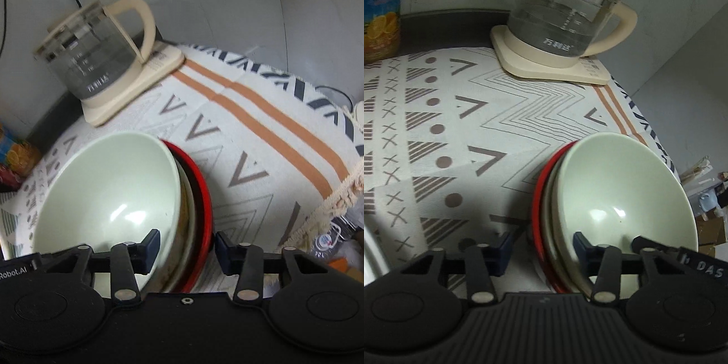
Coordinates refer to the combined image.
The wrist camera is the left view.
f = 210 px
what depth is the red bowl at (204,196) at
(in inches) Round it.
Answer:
5 inches
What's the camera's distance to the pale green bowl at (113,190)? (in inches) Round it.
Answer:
7 inches
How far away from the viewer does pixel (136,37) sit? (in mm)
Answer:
414 millimeters
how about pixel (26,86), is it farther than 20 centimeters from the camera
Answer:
yes
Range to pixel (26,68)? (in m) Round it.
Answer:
0.32 meters
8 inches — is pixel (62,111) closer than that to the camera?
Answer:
no
